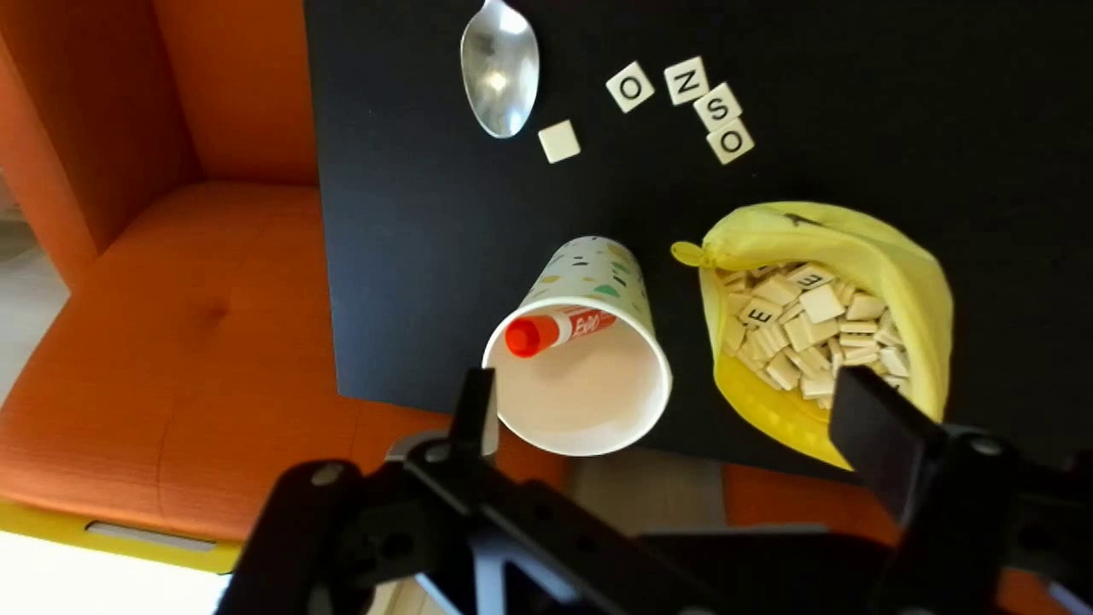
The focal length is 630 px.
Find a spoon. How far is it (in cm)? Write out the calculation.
Pixel: (501, 73)
Opposite edges: (461, 69), (539, 69)
Apparent size = 539 - 461 = 78 px
Real size ≈ 4.0 cm
Depth = focal length · real size / apparent size = 630 · 4.0 / 78 = 32.3 cm
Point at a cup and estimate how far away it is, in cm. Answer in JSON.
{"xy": [607, 272], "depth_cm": 31.5}
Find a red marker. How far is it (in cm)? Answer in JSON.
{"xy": [557, 332], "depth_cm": 29.1}
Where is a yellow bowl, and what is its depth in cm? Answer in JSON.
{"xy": [926, 316], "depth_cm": 30.9}
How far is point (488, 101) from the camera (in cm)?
32.5
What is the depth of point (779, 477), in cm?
63.5
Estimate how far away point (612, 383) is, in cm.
33.7
